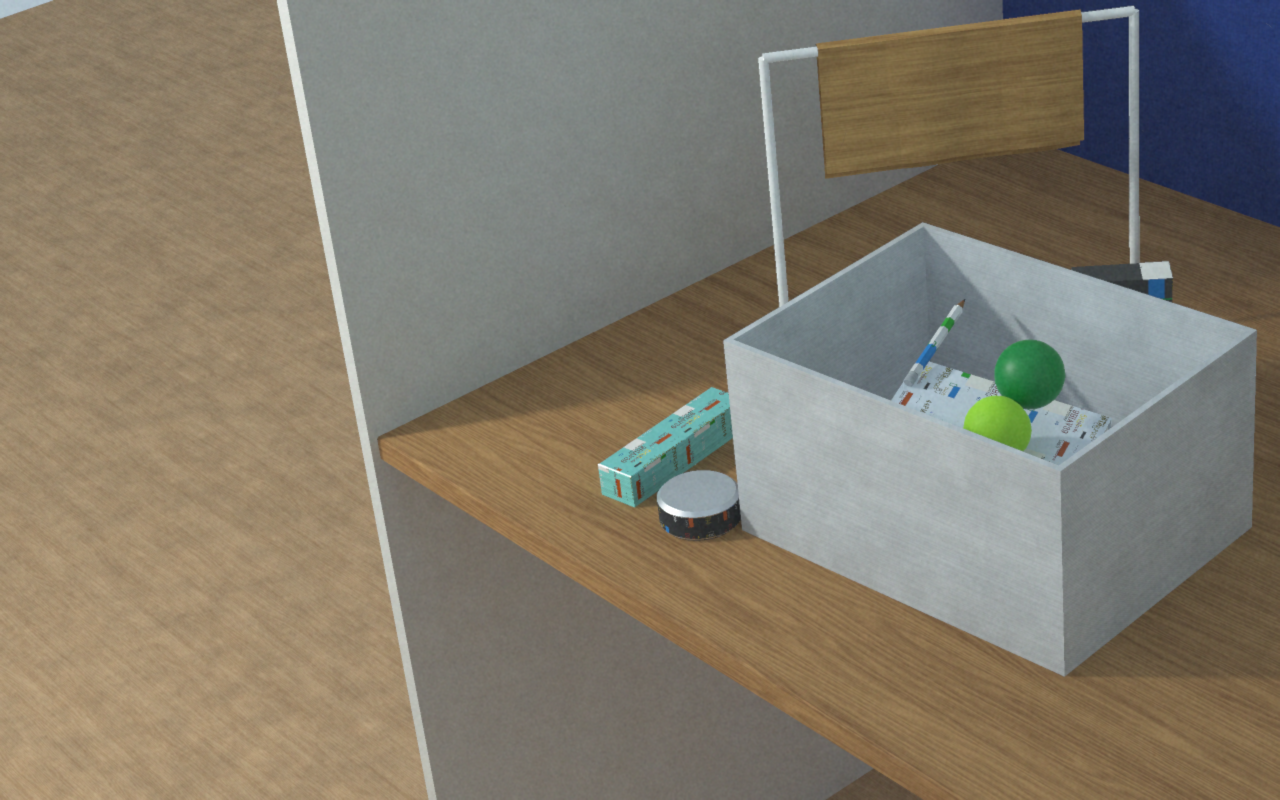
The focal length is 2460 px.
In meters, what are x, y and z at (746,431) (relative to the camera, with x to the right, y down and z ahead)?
(0.104, 0.031, 2.403)

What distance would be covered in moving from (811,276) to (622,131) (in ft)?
1.01

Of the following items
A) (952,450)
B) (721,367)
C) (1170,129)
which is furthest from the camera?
(1170,129)

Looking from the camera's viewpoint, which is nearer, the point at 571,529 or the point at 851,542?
the point at 851,542

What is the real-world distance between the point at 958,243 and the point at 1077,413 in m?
0.23

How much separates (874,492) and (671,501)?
10.04 inches

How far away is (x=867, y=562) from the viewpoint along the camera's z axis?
7.724 ft

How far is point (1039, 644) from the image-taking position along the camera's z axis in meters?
2.23

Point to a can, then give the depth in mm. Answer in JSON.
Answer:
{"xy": [699, 505], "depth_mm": 2461}

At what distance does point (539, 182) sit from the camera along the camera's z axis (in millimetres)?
2739

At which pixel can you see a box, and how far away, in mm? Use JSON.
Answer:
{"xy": [667, 449], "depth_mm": 2553}

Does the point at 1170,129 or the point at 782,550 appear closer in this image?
the point at 782,550

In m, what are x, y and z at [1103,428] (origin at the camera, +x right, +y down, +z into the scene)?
(0.446, 0.027, 2.363)

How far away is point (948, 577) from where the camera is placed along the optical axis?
227.7cm

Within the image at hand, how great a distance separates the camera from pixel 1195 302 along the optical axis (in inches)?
109.49

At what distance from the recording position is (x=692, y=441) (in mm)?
2578

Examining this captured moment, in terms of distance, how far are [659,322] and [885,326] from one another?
1.340ft

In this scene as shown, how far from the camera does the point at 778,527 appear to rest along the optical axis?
2.43 m

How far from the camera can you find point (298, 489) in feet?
14.21
